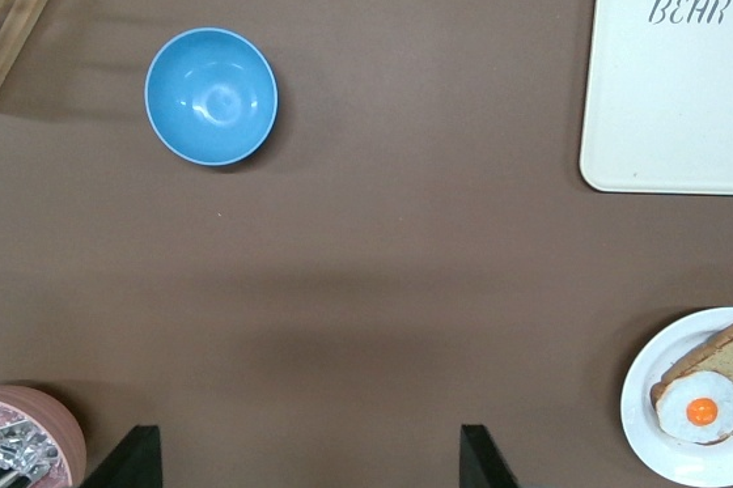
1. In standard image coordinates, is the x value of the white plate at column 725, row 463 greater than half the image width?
Yes
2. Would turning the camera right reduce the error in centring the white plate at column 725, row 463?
Yes
